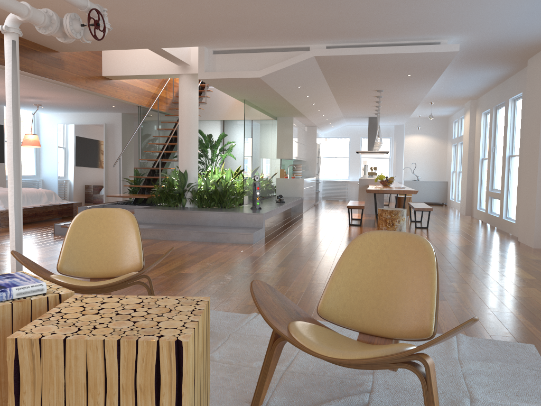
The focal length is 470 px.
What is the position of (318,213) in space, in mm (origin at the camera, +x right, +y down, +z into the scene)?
(1122, 254, 10995)

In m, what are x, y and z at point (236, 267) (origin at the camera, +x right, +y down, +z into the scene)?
(-0.35, 0.68, 4.90)

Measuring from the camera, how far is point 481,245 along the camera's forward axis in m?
6.64

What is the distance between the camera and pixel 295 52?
250 inches

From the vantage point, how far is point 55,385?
55.8 inches

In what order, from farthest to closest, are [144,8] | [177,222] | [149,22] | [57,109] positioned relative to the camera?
[57,109], [177,222], [149,22], [144,8]

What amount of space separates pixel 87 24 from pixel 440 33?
403cm

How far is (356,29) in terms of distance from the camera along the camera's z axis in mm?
5573

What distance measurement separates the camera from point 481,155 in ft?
34.0

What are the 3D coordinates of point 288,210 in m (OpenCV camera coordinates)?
(0.43, 0.18, 10.94)

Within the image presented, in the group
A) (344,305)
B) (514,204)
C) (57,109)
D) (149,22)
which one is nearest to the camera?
(344,305)

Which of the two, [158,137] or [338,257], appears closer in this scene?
[338,257]

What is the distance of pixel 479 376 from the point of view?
2.36 metres

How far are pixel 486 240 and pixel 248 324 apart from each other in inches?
208

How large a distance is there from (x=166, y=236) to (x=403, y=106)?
22.2ft

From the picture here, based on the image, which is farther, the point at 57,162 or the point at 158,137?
the point at 57,162

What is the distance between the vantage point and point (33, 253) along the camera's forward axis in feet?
18.1

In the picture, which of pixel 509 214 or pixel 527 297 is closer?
pixel 527 297

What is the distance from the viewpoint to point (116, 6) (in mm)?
4898

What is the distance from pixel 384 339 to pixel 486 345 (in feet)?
3.40

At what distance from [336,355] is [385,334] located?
0.50m

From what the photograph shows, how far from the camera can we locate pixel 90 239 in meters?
3.24

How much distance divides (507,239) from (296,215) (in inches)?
177
